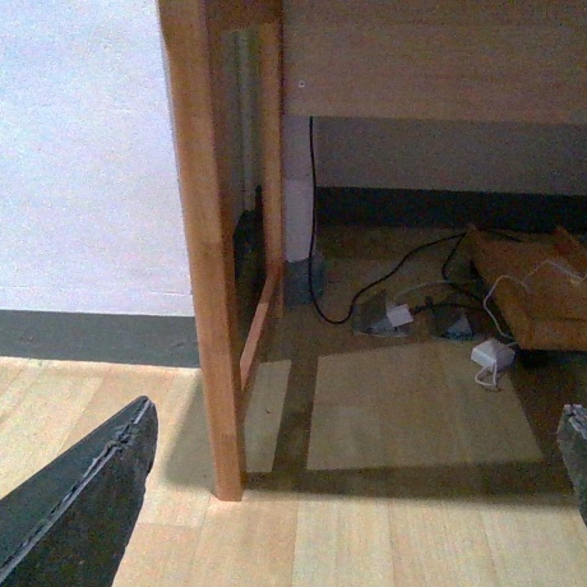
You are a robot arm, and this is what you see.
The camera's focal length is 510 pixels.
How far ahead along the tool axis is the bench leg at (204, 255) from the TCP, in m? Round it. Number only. 0.38
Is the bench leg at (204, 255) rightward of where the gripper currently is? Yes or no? no
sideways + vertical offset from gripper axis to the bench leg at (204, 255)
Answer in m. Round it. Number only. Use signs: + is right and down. [-0.11, 0.13]
